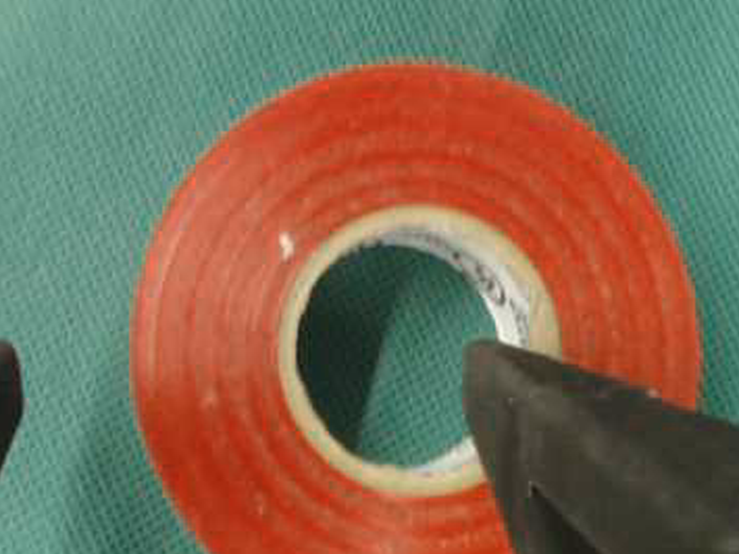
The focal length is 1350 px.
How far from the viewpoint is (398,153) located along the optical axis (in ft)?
0.559

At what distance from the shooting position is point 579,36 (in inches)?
7.73

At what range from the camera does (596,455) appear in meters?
0.110

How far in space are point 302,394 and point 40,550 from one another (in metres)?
0.043

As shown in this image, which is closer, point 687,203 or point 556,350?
point 556,350

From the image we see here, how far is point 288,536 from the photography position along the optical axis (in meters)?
0.165

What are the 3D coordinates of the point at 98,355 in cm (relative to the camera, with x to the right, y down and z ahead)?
(-3.7, 1.1, 18.1)

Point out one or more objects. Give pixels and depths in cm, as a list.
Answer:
- red roll (419, 348): 18.8 cm

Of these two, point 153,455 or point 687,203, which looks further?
point 687,203

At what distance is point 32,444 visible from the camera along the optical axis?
0.584 ft

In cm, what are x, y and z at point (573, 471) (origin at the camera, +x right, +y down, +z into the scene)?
(1.7, 1.7, 11.7)

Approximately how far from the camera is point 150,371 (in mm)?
163

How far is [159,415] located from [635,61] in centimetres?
8.6

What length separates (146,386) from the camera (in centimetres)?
16.3

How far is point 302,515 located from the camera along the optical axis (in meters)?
0.165

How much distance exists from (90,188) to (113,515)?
4.4 centimetres

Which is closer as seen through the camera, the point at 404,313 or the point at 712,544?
the point at 712,544
